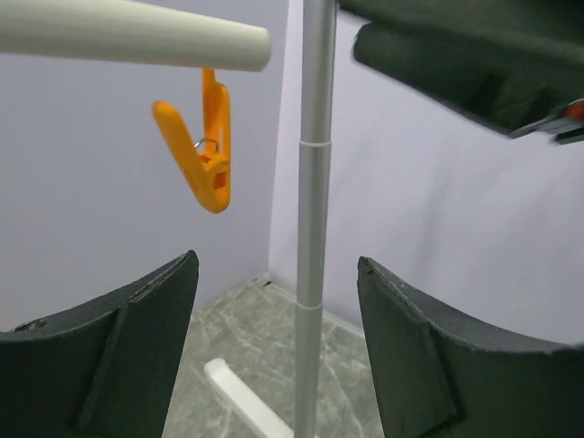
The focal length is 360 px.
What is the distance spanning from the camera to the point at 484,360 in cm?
5.2

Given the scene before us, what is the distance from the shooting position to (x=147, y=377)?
10.0 cm

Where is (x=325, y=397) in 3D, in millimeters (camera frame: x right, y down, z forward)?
(50, 255, 514)

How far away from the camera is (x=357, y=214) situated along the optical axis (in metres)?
0.651

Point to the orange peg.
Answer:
(205, 151)

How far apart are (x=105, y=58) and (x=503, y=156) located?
0.519 metres

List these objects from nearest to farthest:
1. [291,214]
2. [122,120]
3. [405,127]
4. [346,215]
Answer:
[122,120] → [405,127] → [346,215] → [291,214]

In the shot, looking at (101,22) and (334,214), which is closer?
(101,22)

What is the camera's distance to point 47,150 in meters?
0.397

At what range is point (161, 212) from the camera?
548 millimetres

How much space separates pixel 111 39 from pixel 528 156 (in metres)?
0.523

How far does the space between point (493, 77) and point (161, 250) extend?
0.527 m

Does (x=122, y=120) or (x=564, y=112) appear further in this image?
(x=122, y=120)

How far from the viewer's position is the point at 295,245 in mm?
761

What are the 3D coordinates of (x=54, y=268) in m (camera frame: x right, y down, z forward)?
(-0.297, 0.059, 0.443)

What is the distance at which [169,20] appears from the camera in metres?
0.115

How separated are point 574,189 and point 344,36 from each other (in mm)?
398

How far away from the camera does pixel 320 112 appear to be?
0.722 feet
